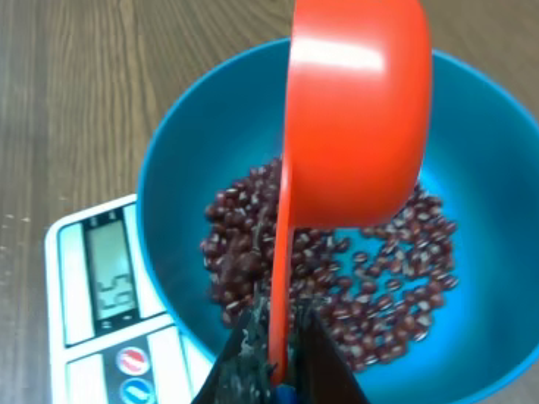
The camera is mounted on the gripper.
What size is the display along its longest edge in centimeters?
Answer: 4.9 cm
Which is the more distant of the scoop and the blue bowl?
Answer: The blue bowl
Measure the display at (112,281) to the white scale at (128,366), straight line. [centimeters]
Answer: 4.5 cm
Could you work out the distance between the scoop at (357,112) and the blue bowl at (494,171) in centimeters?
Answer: 15.1 cm
